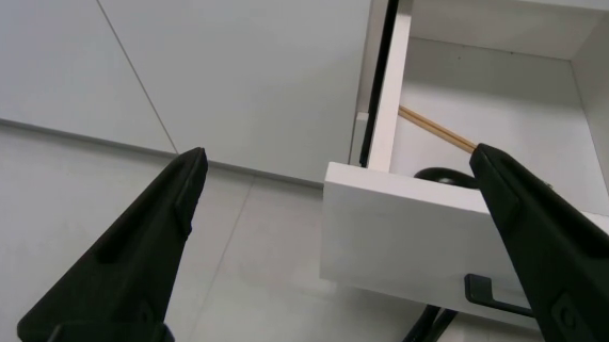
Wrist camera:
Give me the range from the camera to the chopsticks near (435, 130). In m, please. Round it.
0.49 m
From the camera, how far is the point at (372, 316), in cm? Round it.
70 cm
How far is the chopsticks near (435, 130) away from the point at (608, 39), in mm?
288 mm
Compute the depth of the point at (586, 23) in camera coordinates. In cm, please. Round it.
52 cm
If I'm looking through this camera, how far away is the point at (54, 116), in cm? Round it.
83 cm
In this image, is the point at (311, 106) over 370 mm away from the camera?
Yes
